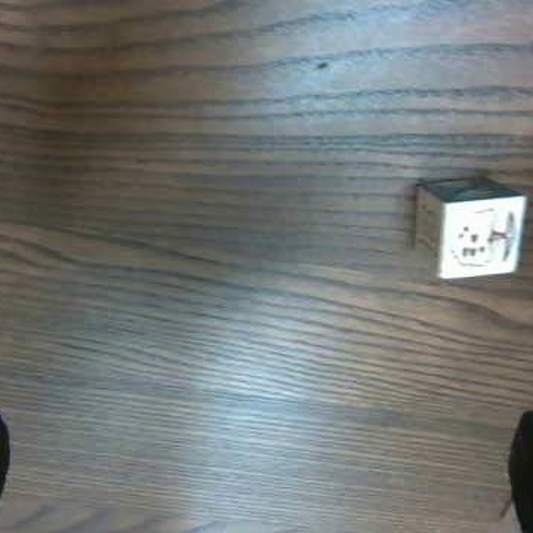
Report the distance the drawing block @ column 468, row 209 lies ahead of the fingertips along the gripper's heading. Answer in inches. 3.7 inches
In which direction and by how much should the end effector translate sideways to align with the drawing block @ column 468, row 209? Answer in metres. right 0.078 metres
